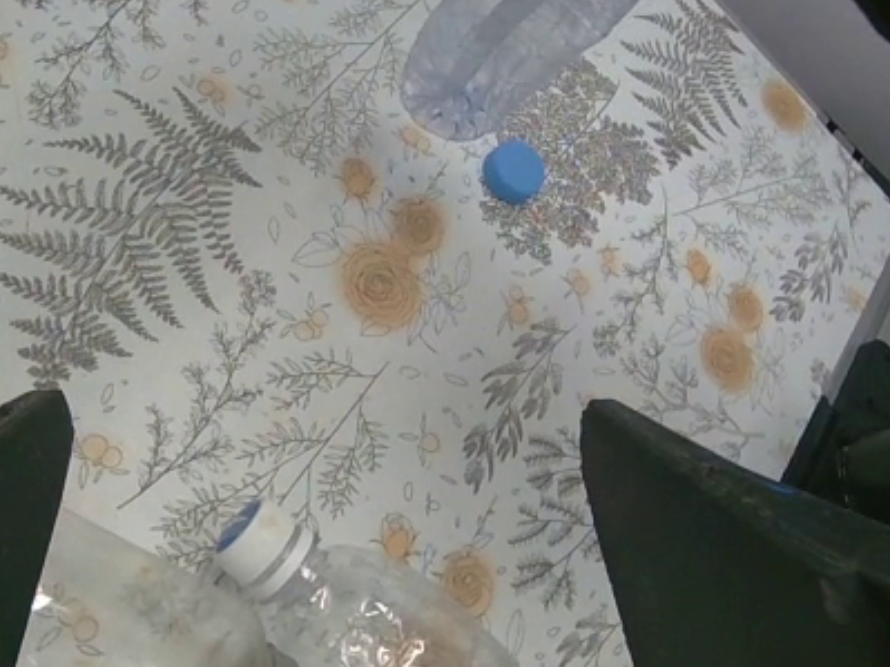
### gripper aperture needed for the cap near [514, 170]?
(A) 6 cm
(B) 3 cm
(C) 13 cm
(B) 3 cm

